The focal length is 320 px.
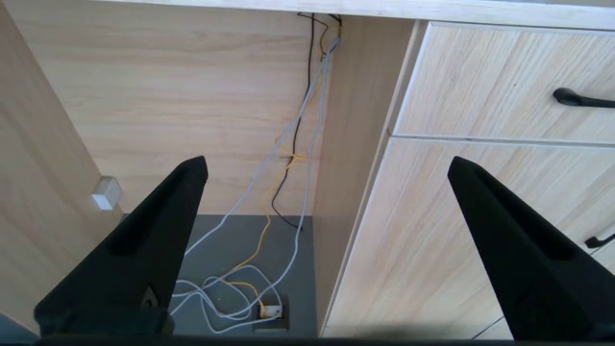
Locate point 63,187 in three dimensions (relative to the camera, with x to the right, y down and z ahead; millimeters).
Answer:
(-697, 2, 912)

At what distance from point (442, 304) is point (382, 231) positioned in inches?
14.11

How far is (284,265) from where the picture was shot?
1149 mm

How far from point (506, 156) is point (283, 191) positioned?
825 mm

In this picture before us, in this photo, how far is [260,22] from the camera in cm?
73.5

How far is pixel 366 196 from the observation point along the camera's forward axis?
1.585 ft

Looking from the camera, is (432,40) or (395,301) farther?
(395,301)

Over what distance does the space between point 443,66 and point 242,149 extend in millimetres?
778

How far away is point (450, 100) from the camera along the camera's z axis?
1.187ft

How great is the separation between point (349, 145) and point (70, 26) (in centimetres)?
71.8

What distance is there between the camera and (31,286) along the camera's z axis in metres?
0.845

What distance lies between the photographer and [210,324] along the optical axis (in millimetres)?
1032

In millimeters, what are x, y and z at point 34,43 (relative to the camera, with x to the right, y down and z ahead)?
(-660, -350, 766)

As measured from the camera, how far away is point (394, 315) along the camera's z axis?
0.797 metres

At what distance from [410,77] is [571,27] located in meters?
0.148

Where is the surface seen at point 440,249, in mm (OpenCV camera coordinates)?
(243, 114, 578)

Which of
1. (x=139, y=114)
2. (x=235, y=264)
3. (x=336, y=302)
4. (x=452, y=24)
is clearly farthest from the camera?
(x=235, y=264)

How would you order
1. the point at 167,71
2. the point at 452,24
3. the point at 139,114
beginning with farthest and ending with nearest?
the point at 139,114, the point at 167,71, the point at 452,24

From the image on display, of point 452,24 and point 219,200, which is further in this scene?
point 219,200

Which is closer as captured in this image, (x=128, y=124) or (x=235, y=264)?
(x=128, y=124)

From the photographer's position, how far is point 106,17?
0.727 metres

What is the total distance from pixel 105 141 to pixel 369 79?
905 mm

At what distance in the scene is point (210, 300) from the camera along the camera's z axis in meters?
1.074
